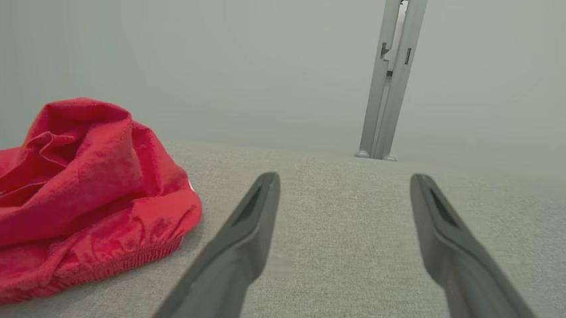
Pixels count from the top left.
[INFO] distance between the spot at column 334, row 19 and the red garment at column 41, row 203: 0.628 m.
[INFO] distance from camera to the spot at column 377, row 64: 0.726 m.
[INFO] deeper object, the spot at column 445, row 100 vs the spot at column 13, row 263: The spot at column 445, row 100.
[INFO] estimated depth of the red garment at column 41, row 203: 0.226 m.
[INFO] the spot at column 317, row 131 distance from lens: 0.815 m.
[INFO] real distance the spot at column 445, row 100 to the spot at column 317, row 131: 0.318 m.
[INFO] the spot at column 321, row 246 depth from viewpoint: 0.299 m.
[INFO] the spot at column 334, row 19 vs the spot at column 517, row 180 closest: The spot at column 517, row 180.
